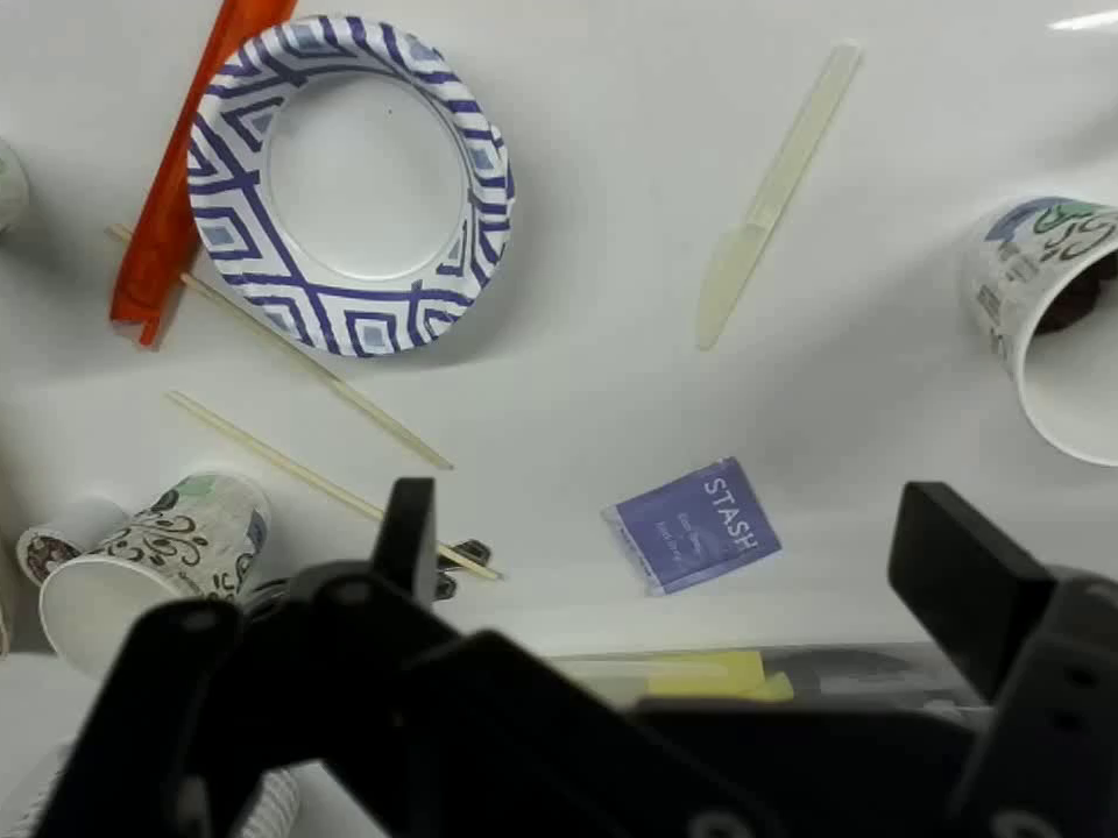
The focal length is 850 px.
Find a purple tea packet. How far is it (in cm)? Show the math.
Location: (694, 531)
Endpoints: (632, 555), (757, 502)
Size in pixels = √((757 − 632)² + (555 − 502)²) = 136 px
Physical size ≈ 7.5 cm
Distance from the camera = focal length × physical size ÷ size in pixels = 850 × 7.5 ÷ 136 = 46.9 cm
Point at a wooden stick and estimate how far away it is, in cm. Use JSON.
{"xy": [176, 397], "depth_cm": 49.1}
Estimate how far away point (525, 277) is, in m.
0.428
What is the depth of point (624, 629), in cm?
51.4
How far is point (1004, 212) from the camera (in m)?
0.380
